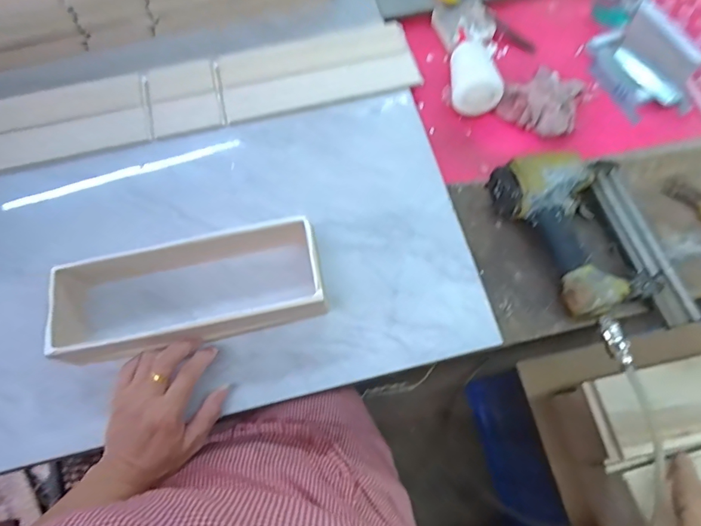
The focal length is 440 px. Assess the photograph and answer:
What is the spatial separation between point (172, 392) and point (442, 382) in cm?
80.9

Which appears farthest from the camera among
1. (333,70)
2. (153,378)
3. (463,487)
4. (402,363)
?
(463,487)

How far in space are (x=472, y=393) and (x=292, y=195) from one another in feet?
2.56

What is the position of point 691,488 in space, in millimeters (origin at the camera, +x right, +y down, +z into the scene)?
(377, 249, 483)

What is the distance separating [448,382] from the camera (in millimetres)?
1101

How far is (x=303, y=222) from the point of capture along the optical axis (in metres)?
0.48

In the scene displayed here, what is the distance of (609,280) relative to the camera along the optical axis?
465 millimetres

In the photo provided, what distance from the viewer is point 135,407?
0.42 meters

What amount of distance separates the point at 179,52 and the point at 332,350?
0.52m

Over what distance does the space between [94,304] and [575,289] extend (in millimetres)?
527

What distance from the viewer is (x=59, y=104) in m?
0.62

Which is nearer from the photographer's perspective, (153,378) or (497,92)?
(153,378)

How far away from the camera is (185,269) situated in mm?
507

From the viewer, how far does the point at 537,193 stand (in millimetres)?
497

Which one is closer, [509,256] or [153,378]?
[153,378]

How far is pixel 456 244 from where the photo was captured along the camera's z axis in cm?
51.8

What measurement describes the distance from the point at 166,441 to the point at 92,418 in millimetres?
102

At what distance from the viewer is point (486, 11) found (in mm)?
671

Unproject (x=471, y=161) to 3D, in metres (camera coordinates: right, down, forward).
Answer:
(0.169, -0.141, 0.609)

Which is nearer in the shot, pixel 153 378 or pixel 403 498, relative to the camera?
pixel 153 378

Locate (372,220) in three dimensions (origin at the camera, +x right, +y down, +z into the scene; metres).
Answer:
(0.028, -0.052, 0.541)

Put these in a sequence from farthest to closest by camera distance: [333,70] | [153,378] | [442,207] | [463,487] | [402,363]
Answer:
1. [463,487]
2. [333,70]
3. [442,207]
4. [402,363]
5. [153,378]

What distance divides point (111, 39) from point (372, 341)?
0.59 meters
